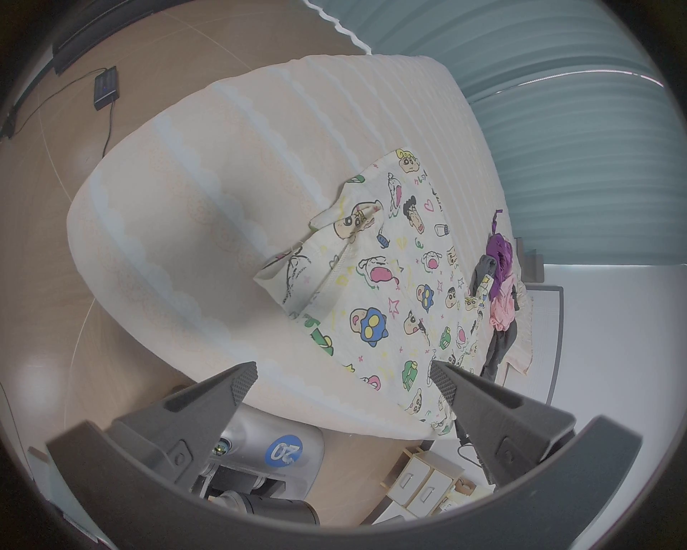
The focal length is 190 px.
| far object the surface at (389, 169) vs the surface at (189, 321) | The surface at (389, 169). |
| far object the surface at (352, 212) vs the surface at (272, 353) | The surface at (352, 212). |
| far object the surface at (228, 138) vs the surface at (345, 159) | The surface at (345, 159). |
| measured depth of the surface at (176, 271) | 0.107 meters. |
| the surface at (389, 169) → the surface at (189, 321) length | 0.286 meters. |
